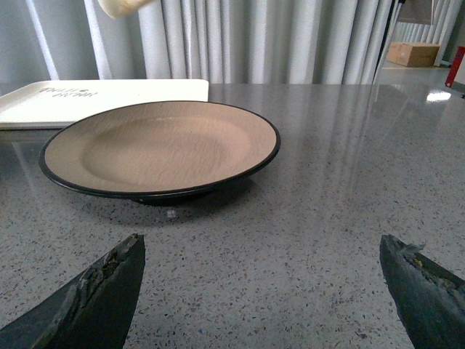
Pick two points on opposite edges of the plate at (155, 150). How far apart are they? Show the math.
Actual size: about 20.9 cm
Opposite edges: (40, 165), (278, 135)
Size in the image = sqrt((278 - 40)^2 + (165 - 135)^2) = 240 px
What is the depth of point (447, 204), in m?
0.276
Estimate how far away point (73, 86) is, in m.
0.623
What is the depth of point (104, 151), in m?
0.295
